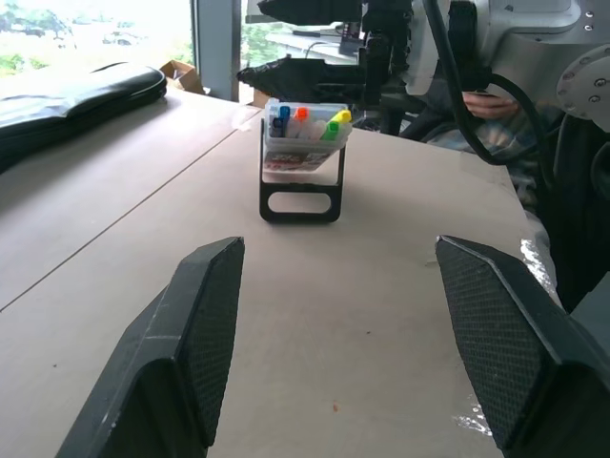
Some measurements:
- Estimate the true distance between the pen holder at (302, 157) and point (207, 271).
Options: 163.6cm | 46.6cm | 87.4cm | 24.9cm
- 24.9cm
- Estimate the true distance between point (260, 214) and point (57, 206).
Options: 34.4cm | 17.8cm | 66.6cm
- 17.8cm
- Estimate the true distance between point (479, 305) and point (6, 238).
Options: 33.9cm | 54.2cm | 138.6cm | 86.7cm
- 33.9cm
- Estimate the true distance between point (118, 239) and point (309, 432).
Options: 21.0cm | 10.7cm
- 21.0cm
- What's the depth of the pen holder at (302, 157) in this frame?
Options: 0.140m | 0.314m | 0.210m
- 0.314m
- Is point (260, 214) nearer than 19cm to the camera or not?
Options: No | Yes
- No
